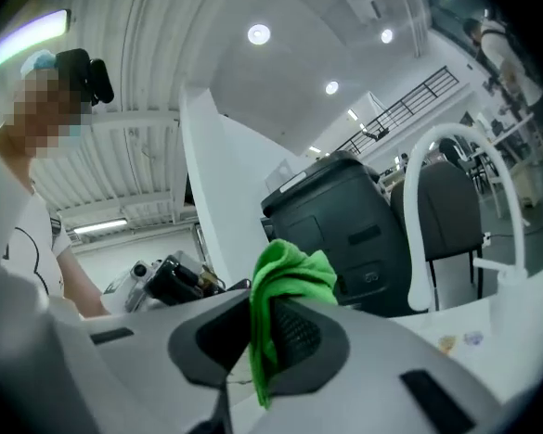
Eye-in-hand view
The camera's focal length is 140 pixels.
Depth estimate for the spot at pixel <230, 197>, please. Measure in feet.

2.1

Looking at this photo, what's the depth of the spot at pixel <145, 190>? Measure in feet.

6.6

The spot at pixel <338, 108> is how far from the camera? Measure in feet.

14.0

Which one is more distant from the lens: the spot at pixel <334, 261> or the spot at pixel <252, 179>?

spot at pixel <252, 179>

Is the spot at pixel <234, 132> or is the spot at pixel <152, 216> the farther one from the camera?

spot at pixel <152, 216>

